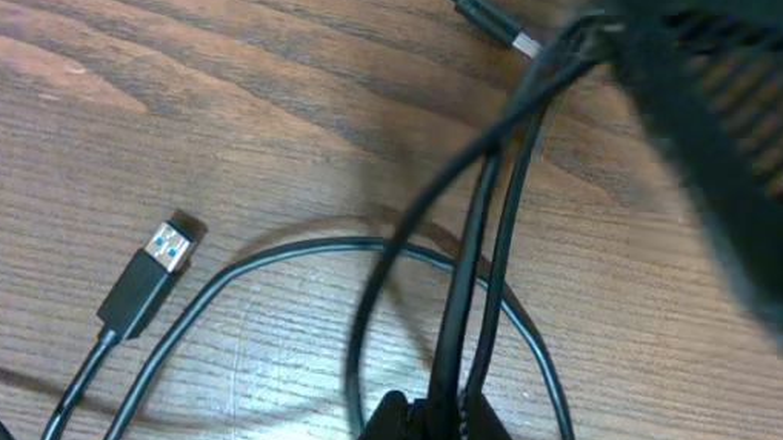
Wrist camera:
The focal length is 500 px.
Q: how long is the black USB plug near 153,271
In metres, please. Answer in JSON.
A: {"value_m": 0.042}
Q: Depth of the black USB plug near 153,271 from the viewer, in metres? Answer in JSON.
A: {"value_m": 0.166}
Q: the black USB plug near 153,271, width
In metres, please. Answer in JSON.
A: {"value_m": 0.015}
